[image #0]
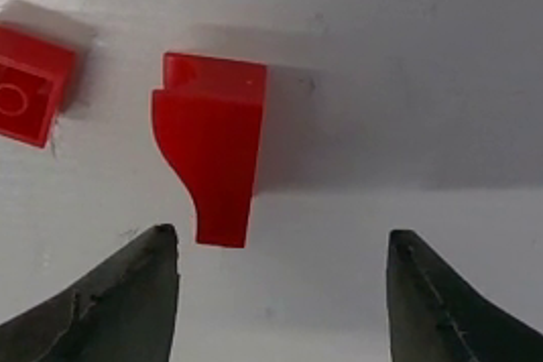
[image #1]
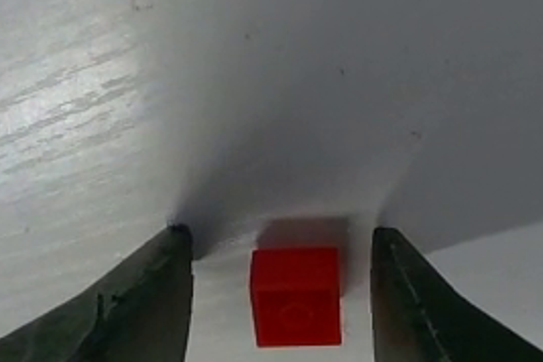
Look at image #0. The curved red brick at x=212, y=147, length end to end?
1.1 inches
